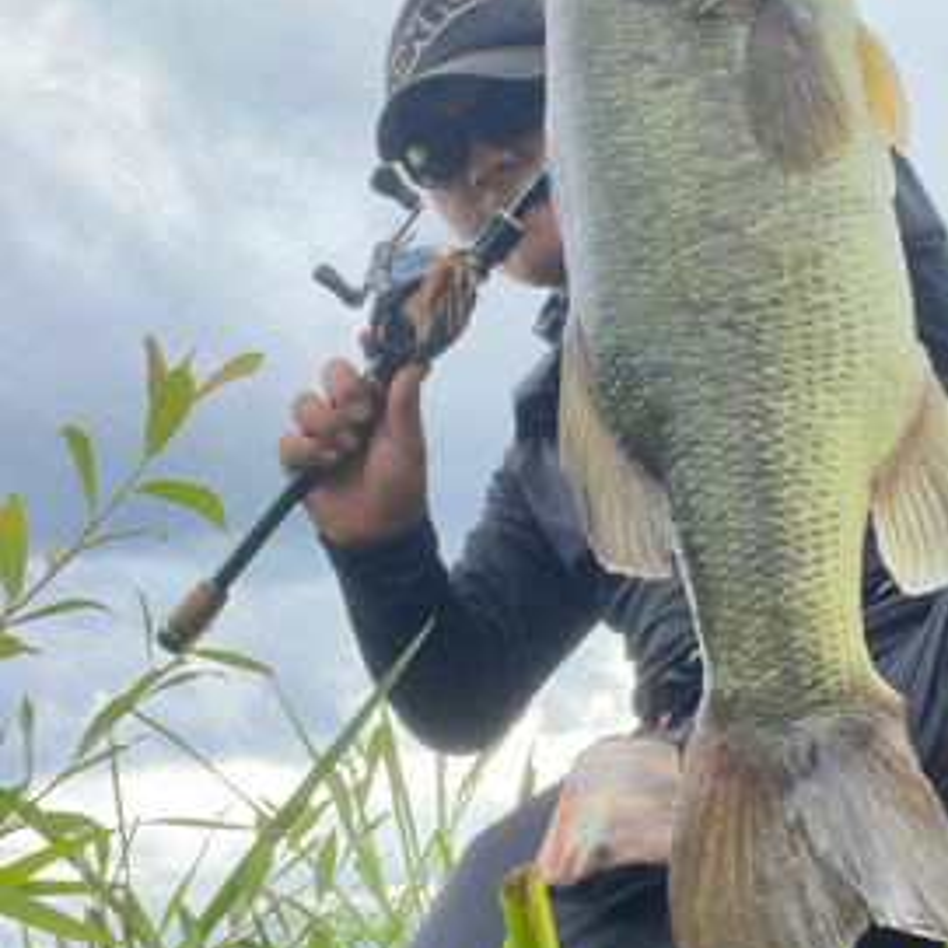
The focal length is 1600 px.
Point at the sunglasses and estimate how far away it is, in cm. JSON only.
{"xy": [477, 120], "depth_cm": 124.3}
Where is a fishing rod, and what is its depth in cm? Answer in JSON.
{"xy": [404, 337], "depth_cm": 104.1}
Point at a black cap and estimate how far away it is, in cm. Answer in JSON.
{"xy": [460, 40], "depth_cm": 124.7}
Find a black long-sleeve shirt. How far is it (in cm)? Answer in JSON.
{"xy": [561, 575], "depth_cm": 123.3}
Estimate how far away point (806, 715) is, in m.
0.673
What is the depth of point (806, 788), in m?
0.661
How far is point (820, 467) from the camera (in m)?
0.689
